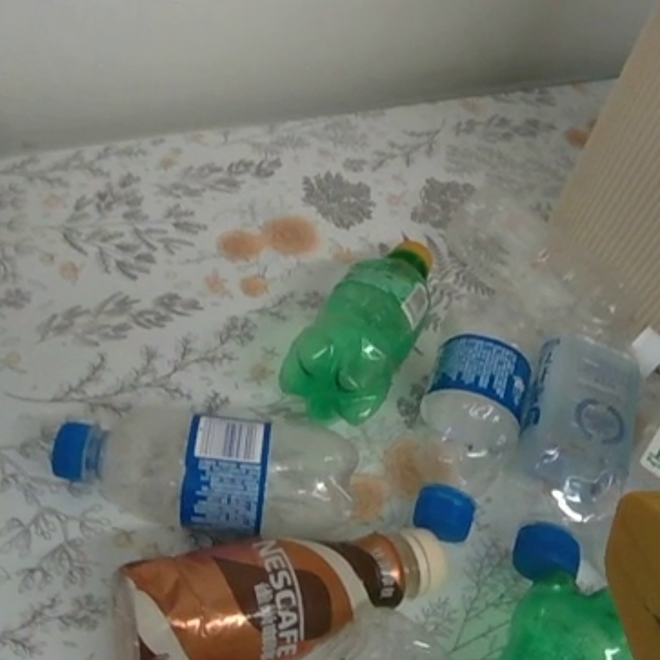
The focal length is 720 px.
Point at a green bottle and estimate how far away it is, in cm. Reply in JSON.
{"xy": [342, 364], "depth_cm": 39.1}
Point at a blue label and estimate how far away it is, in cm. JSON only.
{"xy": [224, 482], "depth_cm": 35.3}
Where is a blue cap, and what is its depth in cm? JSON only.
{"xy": [442, 511], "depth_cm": 37.3}
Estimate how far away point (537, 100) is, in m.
0.697
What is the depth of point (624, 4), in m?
0.739
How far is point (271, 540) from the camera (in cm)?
34.1
